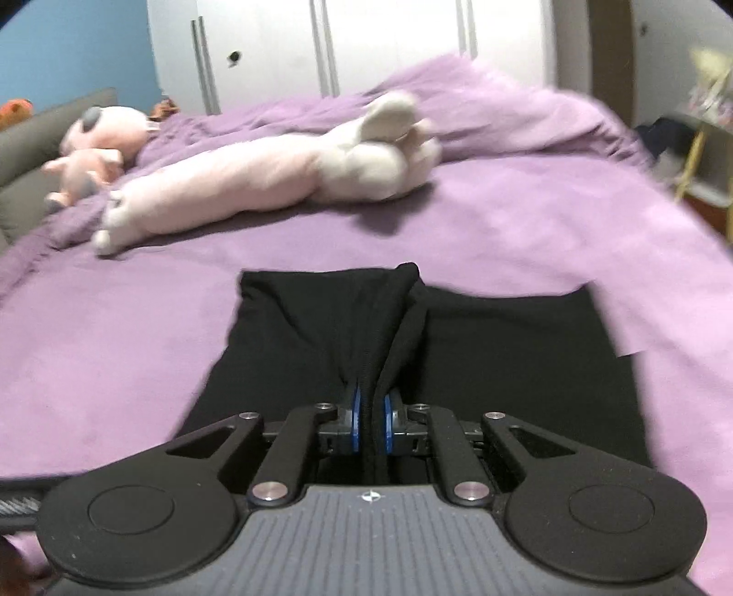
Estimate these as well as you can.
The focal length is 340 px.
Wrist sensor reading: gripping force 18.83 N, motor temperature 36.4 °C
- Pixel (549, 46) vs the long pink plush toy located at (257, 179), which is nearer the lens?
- The long pink plush toy located at (257, 179)
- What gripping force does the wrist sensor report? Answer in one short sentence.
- The gripping force is 18.83 N.
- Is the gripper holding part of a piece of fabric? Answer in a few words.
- Yes, it's pinching some fabric.
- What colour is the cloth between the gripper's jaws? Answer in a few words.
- It is black.
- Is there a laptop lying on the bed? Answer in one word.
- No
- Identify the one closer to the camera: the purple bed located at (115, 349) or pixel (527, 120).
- The purple bed located at (115, 349)
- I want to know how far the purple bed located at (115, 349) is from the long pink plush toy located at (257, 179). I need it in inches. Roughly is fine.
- About 12 inches
